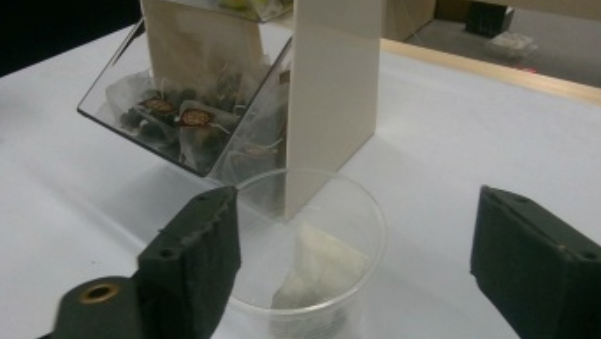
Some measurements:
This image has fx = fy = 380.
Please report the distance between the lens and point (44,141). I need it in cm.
37.2 cm
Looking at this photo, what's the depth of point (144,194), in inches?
11.9 in
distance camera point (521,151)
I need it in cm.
30.1 cm
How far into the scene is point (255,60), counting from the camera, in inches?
10.1 in
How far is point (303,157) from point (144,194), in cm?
13.6 cm
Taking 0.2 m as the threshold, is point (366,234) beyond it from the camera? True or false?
False
